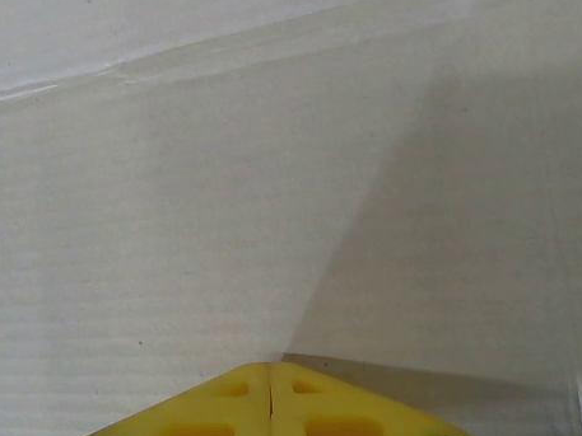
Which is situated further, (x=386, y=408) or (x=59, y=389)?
(x=59, y=389)

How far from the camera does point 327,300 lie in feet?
0.306

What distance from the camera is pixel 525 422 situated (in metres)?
0.084

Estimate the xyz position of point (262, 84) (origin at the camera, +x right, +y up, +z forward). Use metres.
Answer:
(-0.005, 0.026, 0.096)

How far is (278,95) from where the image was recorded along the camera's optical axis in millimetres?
95

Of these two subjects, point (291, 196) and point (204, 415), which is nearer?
point (204, 415)

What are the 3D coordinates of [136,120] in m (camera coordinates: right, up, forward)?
(-0.033, 0.021, 0.104)

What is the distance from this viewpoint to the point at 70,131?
110 mm

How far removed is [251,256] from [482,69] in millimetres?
53

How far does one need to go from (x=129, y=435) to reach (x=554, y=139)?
0.078 meters

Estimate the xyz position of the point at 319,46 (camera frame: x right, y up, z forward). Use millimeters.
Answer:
(5, 32, 92)

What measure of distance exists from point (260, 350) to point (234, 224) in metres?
0.025

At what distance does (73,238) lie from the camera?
11.0 cm

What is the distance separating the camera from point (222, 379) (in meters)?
0.084

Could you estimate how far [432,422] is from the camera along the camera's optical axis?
70 millimetres

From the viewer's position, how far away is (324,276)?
9.3 centimetres

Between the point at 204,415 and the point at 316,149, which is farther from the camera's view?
the point at 316,149

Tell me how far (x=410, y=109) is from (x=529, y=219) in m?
0.027

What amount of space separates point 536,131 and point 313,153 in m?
0.037

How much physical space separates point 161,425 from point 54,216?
0.208ft

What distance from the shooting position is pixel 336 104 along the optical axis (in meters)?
0.092
